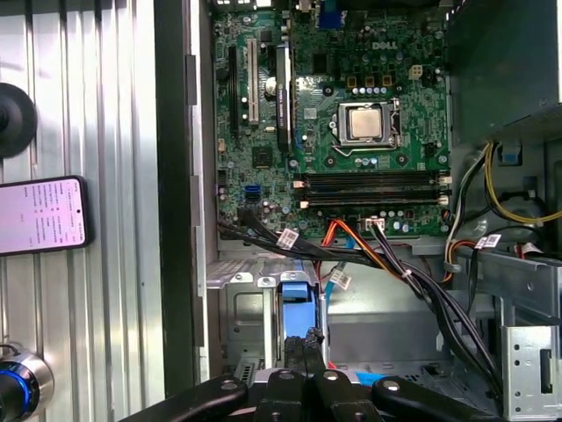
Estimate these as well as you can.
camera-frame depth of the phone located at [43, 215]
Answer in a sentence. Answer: The camera is 380 millimeters from the phone located at [43, 215].
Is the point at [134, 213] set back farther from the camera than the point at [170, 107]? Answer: Yes
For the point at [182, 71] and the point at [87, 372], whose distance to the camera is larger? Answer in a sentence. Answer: The point at [87, 372] sits farther back.
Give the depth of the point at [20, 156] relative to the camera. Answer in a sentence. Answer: That's 393 millimeters.
